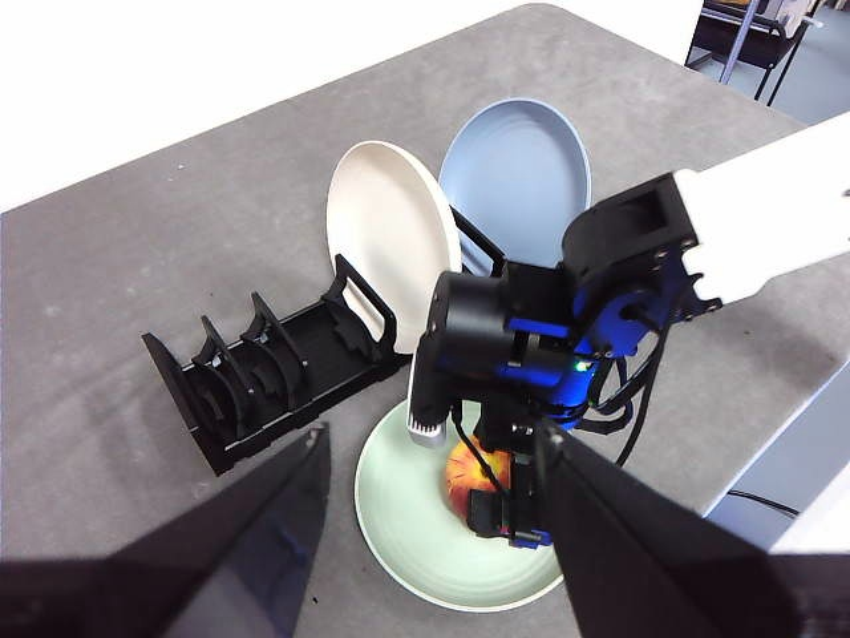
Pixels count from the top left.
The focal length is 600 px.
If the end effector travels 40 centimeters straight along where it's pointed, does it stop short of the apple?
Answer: No.
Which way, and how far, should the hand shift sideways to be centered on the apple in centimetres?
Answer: Right by 2.4 centimeters.
